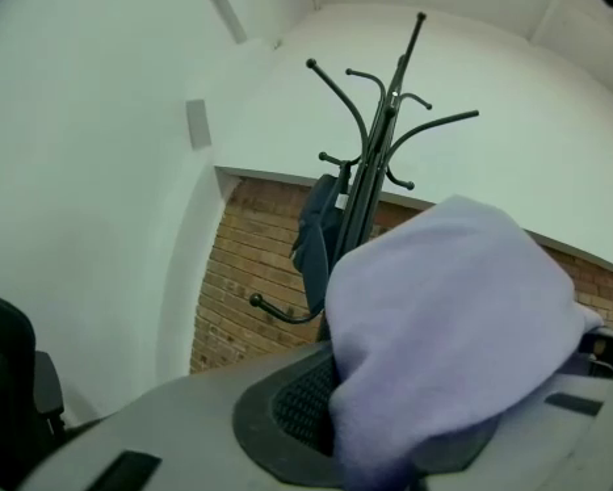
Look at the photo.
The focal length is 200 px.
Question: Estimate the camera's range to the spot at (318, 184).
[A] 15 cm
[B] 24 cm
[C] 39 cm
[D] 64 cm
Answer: [C]

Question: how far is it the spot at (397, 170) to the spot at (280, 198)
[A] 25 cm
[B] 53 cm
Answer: [B]

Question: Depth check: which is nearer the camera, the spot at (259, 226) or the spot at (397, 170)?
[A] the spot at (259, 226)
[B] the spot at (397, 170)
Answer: [B]

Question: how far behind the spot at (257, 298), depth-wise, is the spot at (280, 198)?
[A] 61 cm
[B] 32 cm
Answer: [A]

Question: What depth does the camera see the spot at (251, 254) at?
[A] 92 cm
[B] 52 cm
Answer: [A]

